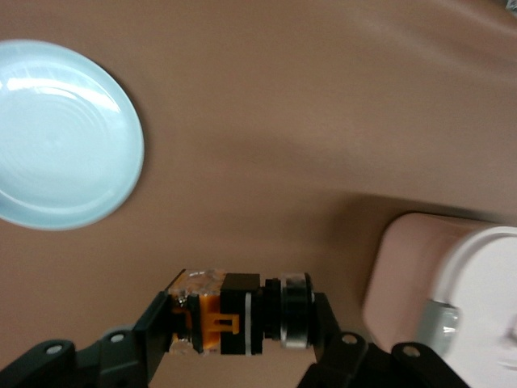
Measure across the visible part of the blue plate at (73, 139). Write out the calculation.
True span ≈ 18.1 cm
Edge pixels: (71, 51), (71, 228)
Span in the image = 228 - 51 = 177 px
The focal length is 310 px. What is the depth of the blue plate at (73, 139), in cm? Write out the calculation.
Depth = focal length × true span / span in the image = 310 × 18.1 / 177 = 31.7 cm
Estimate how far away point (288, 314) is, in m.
0.135
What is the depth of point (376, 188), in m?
0.437
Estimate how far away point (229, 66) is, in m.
0.355
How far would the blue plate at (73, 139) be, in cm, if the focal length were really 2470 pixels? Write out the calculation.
Depth = focal length × true span / span in the image = 2470 × 18.1 / 177 = 252.6 cm
